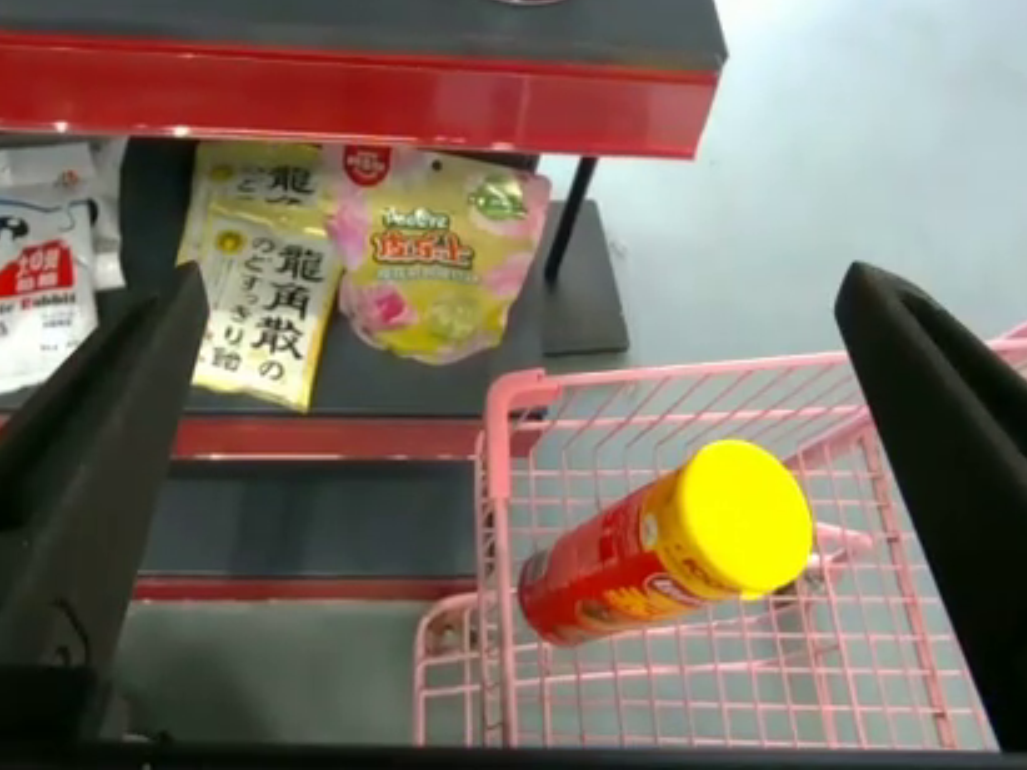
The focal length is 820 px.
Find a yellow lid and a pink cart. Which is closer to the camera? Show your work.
Yellow lid: pixel (738, 498), depth ≈ 37.5 cm
Pink cart: pixel (770, 696), depth ≈ 111.6 cm
Compare the depths: 37.5 < 111.6
Closer: yellow lid
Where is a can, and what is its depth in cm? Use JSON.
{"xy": [698, 543], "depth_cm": 36.2}
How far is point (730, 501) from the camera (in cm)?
37.4
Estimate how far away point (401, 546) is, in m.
1.04
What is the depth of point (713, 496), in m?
0.37
